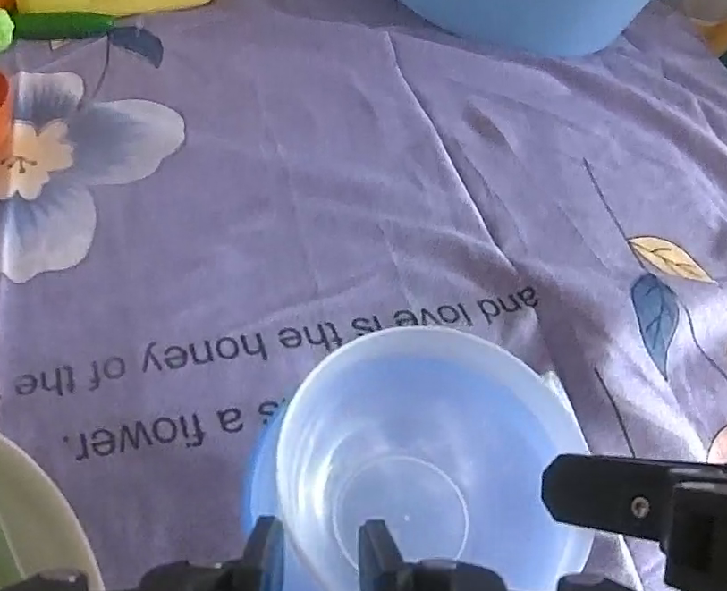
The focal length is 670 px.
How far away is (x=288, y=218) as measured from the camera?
12.28 inches

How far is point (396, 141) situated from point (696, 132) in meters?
0.226

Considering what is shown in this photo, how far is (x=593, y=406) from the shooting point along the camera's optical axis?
10.53 inches

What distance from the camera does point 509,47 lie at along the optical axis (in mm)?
440

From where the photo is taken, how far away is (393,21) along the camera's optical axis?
445mm

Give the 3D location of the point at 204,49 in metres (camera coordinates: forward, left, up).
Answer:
(0.398, 0.099, 0.160)

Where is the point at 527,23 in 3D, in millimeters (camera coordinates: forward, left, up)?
(413, -111, 185)

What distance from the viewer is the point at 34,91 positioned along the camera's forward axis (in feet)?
1.165

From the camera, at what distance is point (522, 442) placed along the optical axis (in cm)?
18.5

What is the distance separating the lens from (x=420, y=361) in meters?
0.185

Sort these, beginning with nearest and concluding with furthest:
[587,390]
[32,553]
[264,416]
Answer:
[32,553]
[264,416]
[587,390]

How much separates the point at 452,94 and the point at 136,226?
21.0 cm

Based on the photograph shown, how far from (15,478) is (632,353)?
25.8cm

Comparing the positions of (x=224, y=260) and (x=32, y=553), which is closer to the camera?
(x=32, y=553)

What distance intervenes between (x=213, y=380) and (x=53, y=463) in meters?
0.070

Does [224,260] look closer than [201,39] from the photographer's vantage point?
Yes

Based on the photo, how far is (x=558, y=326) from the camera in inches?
11.40

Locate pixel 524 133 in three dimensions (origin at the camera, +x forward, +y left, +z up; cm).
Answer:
(38.3, -9.7, 9.8)

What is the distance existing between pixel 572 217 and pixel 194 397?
0.218m

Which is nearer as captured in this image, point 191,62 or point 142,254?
point 142,254

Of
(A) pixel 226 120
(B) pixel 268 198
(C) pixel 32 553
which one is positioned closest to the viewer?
(C) pixel 32 553

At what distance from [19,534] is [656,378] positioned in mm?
268

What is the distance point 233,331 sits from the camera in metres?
0.267
